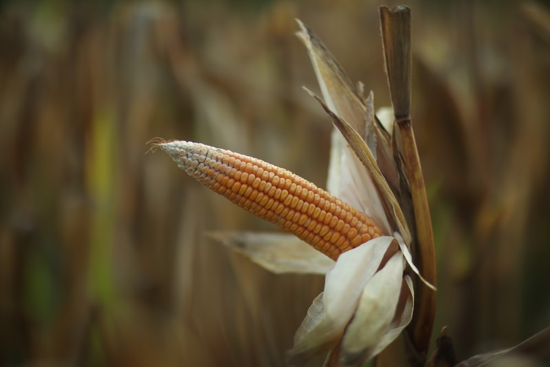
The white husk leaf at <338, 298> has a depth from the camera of 0.450 m.
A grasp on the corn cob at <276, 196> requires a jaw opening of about 0.037 m.
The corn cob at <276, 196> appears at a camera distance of 0.470 m.
